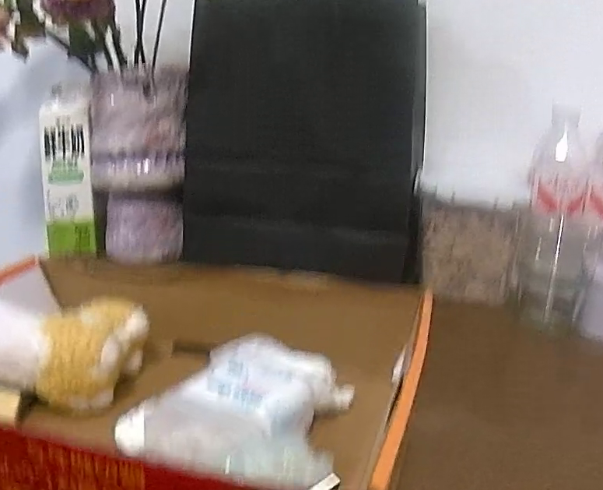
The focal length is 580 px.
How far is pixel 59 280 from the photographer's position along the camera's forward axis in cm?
47.1

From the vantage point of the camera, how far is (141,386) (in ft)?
1.293

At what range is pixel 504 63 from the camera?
629 millimetres

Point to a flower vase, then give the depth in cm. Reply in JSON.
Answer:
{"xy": [138, 170], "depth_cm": 66.3}

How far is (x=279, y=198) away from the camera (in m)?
0.628

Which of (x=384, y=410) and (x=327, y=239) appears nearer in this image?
(x=384, y=410)

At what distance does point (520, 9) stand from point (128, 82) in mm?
452

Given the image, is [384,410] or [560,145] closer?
[384,410]

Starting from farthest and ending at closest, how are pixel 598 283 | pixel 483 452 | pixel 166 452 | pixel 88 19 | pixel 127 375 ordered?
pixel 88 19 > pixel 598 283 > pixel 127 375 > pixel 483 452 > pixel 166 452

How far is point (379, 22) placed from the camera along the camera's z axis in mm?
551

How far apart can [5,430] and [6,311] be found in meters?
0.162

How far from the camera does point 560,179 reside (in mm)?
588

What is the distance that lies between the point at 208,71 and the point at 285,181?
15.4 cm

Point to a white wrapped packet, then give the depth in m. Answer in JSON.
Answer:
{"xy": [236, 404], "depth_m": 0.290}

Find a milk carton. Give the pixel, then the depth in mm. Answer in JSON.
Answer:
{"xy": [68, 186], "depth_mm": 726}

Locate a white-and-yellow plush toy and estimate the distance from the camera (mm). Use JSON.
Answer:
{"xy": [64, 350], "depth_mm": 337}

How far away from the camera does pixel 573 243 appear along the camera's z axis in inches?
21.87

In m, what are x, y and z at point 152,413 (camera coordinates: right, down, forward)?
(-0.080, 0.088, 0.294)

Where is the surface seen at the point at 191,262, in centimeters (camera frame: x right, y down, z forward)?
(-12.7, 1.8, 67.1)

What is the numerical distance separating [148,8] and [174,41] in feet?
0.219

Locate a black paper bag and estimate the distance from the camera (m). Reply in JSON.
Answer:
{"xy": [306, 132], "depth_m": 0.605}

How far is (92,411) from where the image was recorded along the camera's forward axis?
35.0cm
